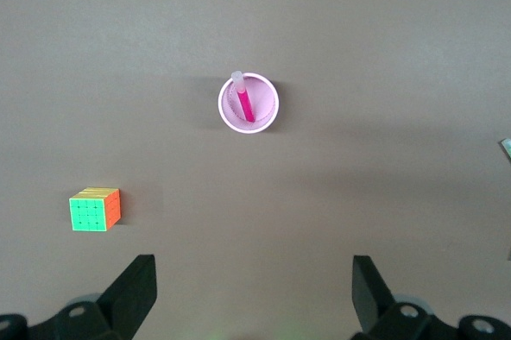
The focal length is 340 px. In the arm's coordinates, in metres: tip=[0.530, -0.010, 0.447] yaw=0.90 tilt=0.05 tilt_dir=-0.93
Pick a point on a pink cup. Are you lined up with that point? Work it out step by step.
Pink cup: pixel (261, 93)
Spot straight below the gripper: (273, 149)
Offset right in the picture ≈ -0.016 m
Offset up in the picture ≈ 0.101 m
Picture right, in the arm's axes = (cos(yaw), sin(yaw)) = (cos(0.90), sin(0.90)) = (0.622, 0.783)
Picture up, in the arm's axes = (-sin(yaw), cos(yaw)) = (-0.783, 0.622)
Move = offset right * picture right + offset up * picture up = -0.016 * (0.622, 0.783) + 0.101 * (-0.783, 0.622) = (-0.089, 0.050) m
New position = tip + move = (0.530, -0.010) + (-0.089, 0.050) = (0.441, 0.040) m
Distance to move = sqrt((-0.089)^2 + 0.050^2) = 0.102 m
Lined up (within 0.02 m)? 0.102 >= 0.02, so no
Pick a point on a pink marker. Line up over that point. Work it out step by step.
Pink marker: pixel (236, 76)
Spot straight below the gripper: (273, 149)
Offset right in the picture ≈ -0.046 m
Offset up in the picture ≈ 0.123 m
Picture right, in the arm's axes = (cos(yaw), sin(yaw)) = (cos(0.90), sin(0.90)) = (0.622, 0.783)
Picture up, in the arm's axes = (-sin(yaw), cos(yaw)) = (-0.783, 0.622)
Move = offset right * picture right + offset up * picture up = -0.046 * (0.622, 0.783) + 0.123 * (-0.783, 0.622) = (-0.125, 0.040) m
New position = tip + move = (0.530, -0.010) + (-0.125, 0.040) = (0.405, 0.030) m
Distance to move = sqrt((-0.125)^2 + 0.040^2) = 0.131 m
Lined up to begin with (within 0.02 m)? 0.131 >= 0.02, so no
